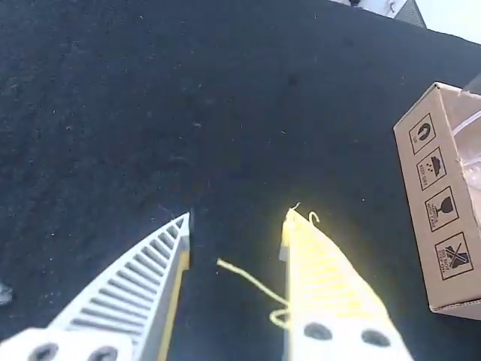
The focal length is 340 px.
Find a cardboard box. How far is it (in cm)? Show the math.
Pixel: (445, 207)
Opposite edges: (437, 83), (437, 312)
Span in pixels = 312 - 83 = 229 px
Actual span ≈ 15.6 cm
Depth = focal length * actual span / span in pixels = 340 * 15.6 / 229 = 23.2 cm
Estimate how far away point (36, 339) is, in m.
0.070
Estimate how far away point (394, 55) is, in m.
0.342
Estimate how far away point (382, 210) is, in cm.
23.7
